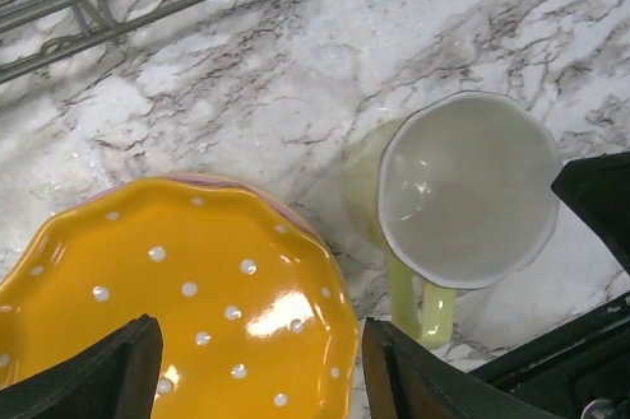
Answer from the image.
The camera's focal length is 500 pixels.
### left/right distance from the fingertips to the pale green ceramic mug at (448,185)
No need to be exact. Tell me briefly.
Probably 88 mm to the right.

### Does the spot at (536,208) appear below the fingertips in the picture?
No.

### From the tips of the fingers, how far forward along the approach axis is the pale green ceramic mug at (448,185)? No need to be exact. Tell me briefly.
109 mm along the approach axis.

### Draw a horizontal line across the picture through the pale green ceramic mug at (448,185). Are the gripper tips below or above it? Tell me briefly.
The gripper tips appear below the pale green ceramic mug at (448,185) in the picture.

